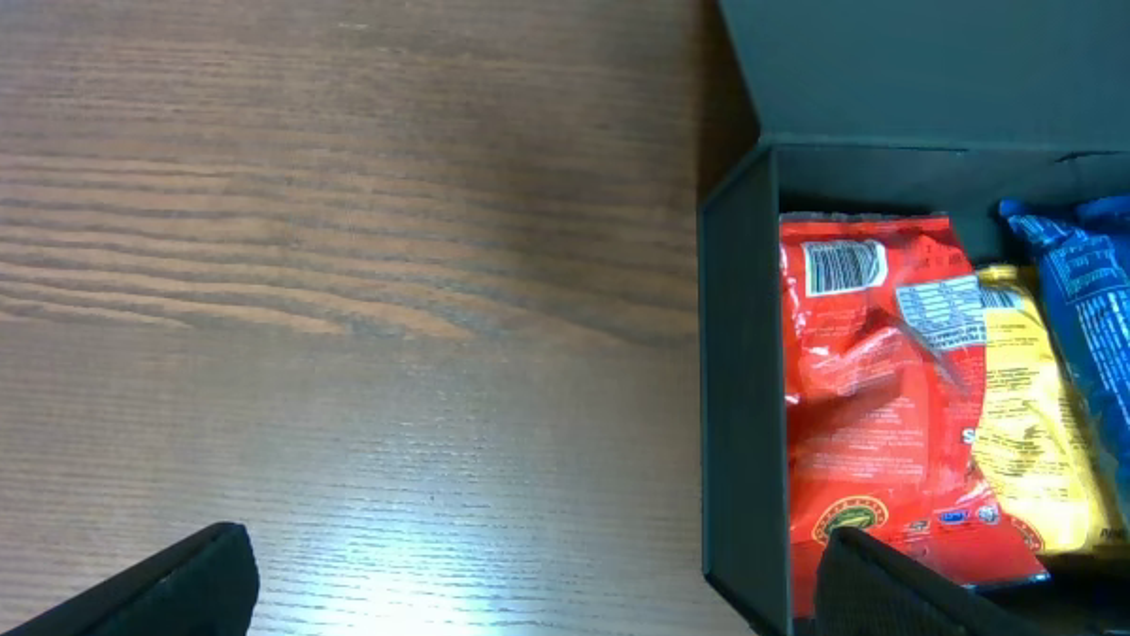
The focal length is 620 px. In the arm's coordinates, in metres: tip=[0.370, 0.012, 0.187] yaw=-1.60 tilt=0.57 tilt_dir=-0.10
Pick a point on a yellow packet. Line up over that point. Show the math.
Yellow packet: at (1036, 453)
Spot straight below the gripper: (507, 460)
Gap right in the picture ≈ 0.218 m
Gap up in the picture ≈ 0.007 m
Picture right, in the arm's axes = (cos(yaw), sin(yaw)) = (cos(-1.60), sin(-1.60)) = (-0.029, -1.000)
Picture up, in the arm's axes = (-sin(yaw), cos(yaw)) = (1.000, -0.029)
Move = gap right × picture right + gap up × picture up = 0.218 × (-0.029, -1.000) + 0.007 × (1.000, -0.029) = (0.001, -0.218) m
New position = tip + move = (0.370, 0.012) + (0.001, -0.218) = (0.371, -0.206) m
Distance to move = √(0.001² + (-0.218)²) = 0.218 m
Lined up before the move (within 0.02 m)? 0.218 ≥ 0.02, so no
